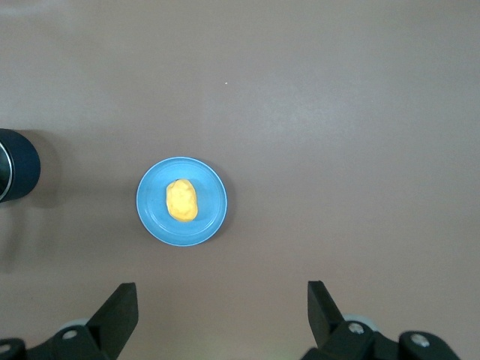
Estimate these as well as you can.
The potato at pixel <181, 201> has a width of 6cm.
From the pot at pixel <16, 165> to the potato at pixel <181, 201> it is 34cm.
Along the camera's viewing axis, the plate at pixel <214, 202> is 63cm out.
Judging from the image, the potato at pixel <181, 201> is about 9cm long.
